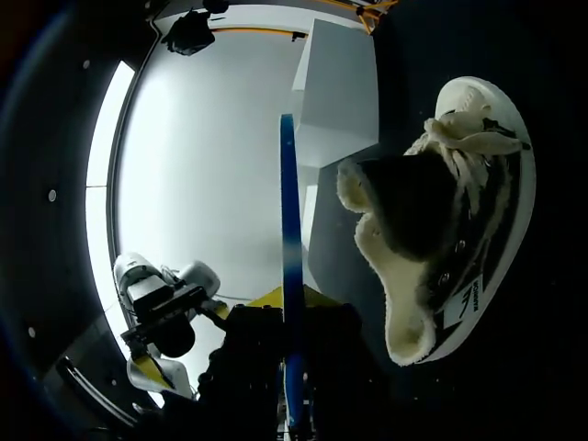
Tell me whether the point at (197,255) is closer to the camera than the fleece-lined white shoe @ (459,230). Answer: no
Check whether the distance from the camera to the point at (259,262) is below 70 cm. Answer: no
Ranking the point at (226,156) and the point at (157,285) by distance from the camera, which comes out farther? Answer: the point at (226,156)
Estimate depth: the point at (224,152). Report lengths in centimetres. Answer: 140 cm
